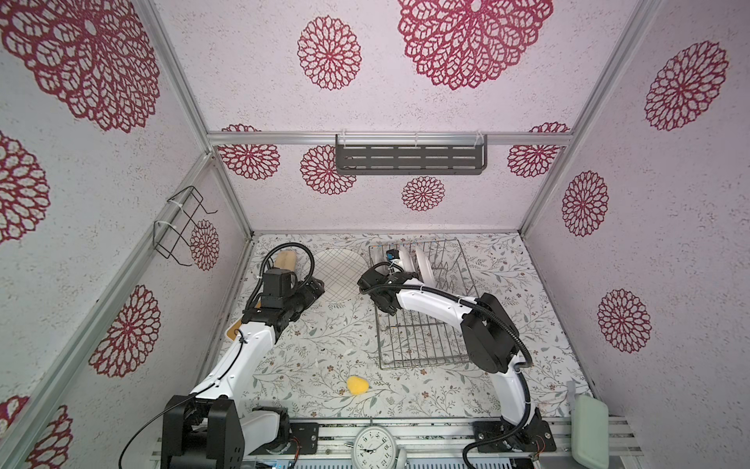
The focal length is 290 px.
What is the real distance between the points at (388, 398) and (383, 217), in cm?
70.3
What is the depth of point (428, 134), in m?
0.943
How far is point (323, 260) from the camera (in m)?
1.142
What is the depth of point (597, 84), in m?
0.830
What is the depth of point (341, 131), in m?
0.924
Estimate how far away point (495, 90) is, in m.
0.848
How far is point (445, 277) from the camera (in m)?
1.065
